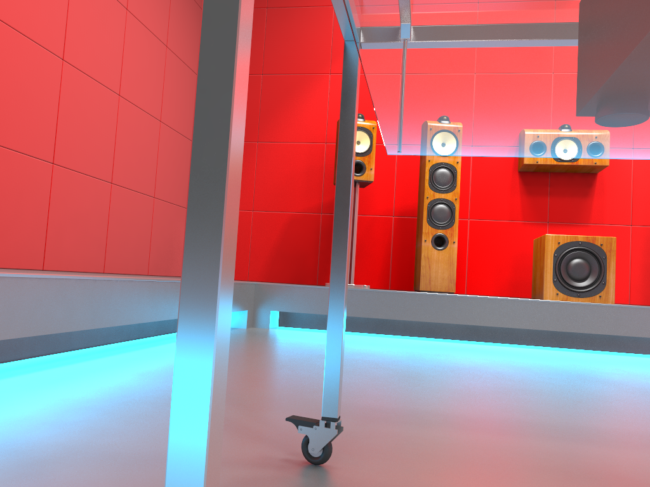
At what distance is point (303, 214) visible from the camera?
394 centimetres

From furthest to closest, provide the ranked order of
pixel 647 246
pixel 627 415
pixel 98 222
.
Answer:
1. pixel 647 246
2. pixel 98 222
3. pixel 627 415

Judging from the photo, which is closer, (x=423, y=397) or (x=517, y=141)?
(x=517, y=141)

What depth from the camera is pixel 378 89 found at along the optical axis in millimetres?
576

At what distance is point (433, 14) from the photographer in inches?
16.2

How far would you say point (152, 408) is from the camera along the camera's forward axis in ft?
3.74

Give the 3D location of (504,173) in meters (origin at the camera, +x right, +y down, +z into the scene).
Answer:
(1.19, -0.46, 3.73)

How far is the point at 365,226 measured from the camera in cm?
386

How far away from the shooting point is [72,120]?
9.05ft

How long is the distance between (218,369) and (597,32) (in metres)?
0.37

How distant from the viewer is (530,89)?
0.55 m

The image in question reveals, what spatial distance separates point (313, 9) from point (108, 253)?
2272mm

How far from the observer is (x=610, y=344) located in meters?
2.99

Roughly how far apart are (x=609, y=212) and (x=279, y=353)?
101 inches

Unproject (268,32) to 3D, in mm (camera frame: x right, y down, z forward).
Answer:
(-409, -1536, 4097)

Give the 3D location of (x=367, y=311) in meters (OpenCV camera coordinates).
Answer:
(0.23, 0.37, 3.03)

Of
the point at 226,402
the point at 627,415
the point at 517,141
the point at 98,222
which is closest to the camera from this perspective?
the point at 517,141

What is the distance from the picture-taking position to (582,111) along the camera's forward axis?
24.0 inches

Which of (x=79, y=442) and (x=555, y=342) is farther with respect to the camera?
(x=555, y=342)

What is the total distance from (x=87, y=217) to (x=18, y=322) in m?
1.70

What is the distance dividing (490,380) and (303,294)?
1.48 metres

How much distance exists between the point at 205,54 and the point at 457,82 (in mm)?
290
